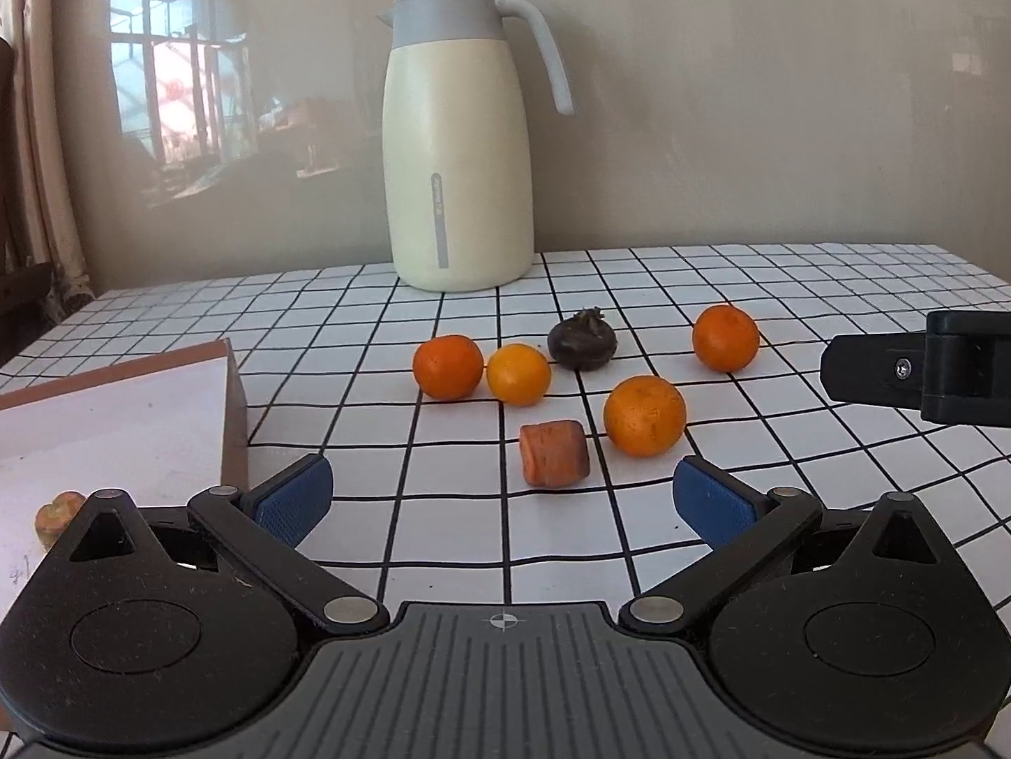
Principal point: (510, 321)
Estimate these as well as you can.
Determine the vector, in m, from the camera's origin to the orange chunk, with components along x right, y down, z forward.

(0.021, 0.050, 0.216)

